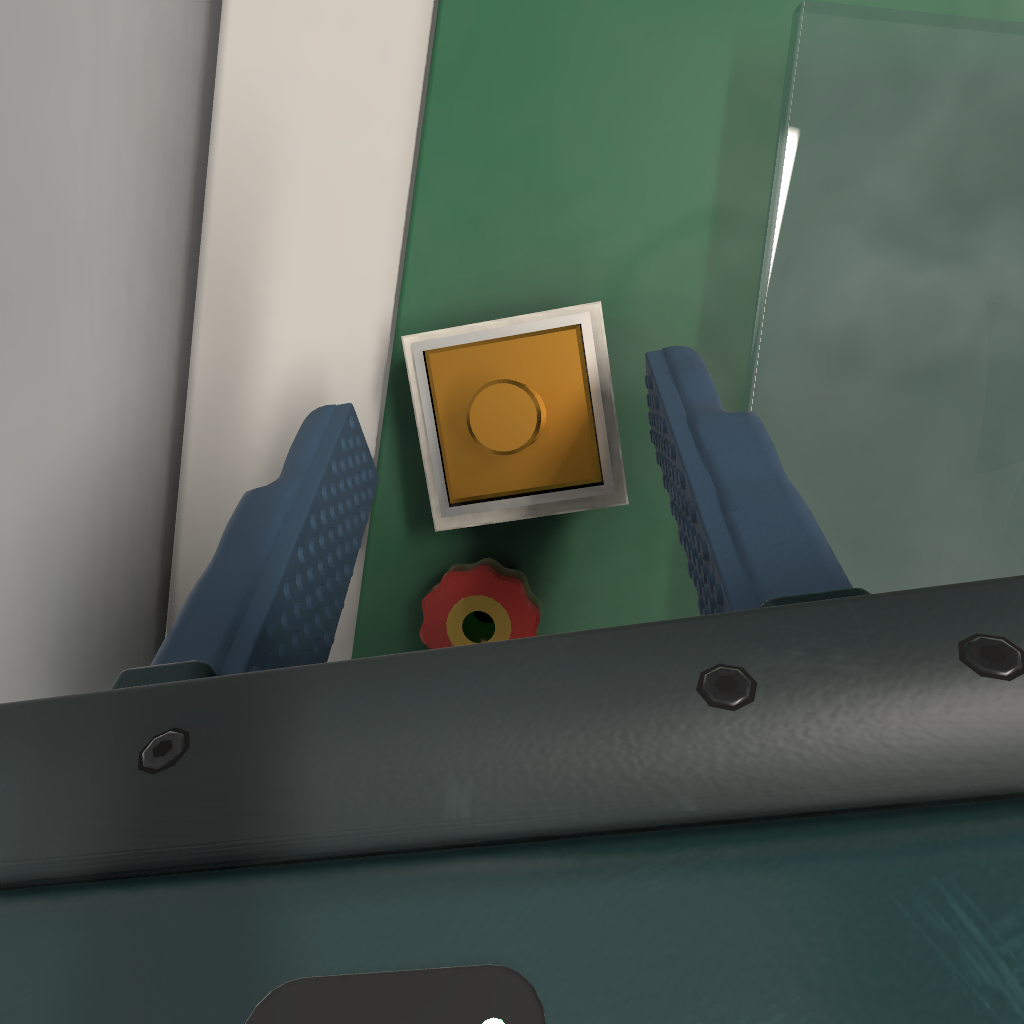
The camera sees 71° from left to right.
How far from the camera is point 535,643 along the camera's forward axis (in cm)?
6.7

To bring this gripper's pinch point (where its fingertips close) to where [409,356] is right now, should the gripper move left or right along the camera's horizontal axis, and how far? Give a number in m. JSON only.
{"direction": "left", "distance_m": 0.022}

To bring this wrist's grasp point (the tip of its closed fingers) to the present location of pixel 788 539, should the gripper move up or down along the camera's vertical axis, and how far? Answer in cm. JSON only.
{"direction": "down", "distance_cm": 2.3}

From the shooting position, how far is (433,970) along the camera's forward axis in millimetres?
45

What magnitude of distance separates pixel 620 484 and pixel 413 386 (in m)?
0.054

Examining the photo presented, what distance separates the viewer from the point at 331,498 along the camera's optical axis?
129 mm

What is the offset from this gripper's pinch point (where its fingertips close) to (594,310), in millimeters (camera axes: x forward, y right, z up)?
(10, 20, 26)

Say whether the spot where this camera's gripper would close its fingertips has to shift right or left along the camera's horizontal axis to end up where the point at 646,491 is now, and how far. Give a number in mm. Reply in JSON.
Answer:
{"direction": "right", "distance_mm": 38}

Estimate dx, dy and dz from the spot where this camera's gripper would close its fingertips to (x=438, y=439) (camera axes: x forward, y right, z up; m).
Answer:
(0.017, -0.016, -0.003)

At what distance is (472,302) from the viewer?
18.9 cm

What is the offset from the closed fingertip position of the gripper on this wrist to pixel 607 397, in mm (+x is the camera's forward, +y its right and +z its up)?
(13, 24, 6)

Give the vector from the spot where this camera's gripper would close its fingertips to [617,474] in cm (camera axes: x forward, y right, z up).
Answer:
(1.5, 2.6, -1.1)

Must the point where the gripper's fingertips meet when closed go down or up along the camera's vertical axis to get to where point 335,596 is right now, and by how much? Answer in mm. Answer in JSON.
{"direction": "down", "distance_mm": 35}

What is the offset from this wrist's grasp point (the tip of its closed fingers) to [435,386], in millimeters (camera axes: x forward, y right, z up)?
(9, -15, 8)

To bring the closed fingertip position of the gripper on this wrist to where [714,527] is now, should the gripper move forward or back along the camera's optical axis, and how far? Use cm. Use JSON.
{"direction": "back", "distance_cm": 5.6}

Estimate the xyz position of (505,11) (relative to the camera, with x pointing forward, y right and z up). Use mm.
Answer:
(178, -2, 125)

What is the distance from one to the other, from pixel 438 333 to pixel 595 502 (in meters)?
0.054

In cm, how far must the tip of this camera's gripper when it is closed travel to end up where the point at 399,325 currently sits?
5.9

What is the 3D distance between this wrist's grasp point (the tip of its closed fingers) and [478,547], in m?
0.057

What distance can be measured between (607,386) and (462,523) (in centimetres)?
4.7
